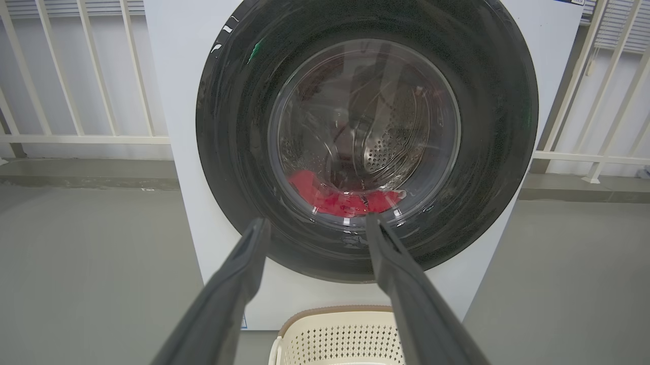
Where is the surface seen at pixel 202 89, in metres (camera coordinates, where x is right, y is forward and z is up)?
(-0.149, 0.308, 0.106)

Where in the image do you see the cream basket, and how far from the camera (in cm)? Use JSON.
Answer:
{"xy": [346, 317], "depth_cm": 48.0}

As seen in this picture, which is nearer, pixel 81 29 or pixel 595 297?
pixel 595 297

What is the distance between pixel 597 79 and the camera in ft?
3.373

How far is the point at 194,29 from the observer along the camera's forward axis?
304 mm

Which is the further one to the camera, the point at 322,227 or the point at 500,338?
the point at 500,338

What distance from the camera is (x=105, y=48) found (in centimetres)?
94.7

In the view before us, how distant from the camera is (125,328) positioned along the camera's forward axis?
541 mm

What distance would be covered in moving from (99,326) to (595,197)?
1.924m

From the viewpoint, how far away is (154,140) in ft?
3.619

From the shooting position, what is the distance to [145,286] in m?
0.648

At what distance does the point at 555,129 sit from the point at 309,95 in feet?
4.348

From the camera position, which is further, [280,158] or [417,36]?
[280,158]

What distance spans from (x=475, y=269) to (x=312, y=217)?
1.122 feet

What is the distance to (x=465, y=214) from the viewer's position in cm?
38.3

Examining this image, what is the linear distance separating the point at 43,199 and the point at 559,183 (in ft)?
7.800

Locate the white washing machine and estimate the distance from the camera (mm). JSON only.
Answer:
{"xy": [173, 101], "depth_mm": 336}

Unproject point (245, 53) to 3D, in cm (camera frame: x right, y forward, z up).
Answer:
(-9.4, 30.0, 14.6)

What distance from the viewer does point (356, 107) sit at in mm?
394
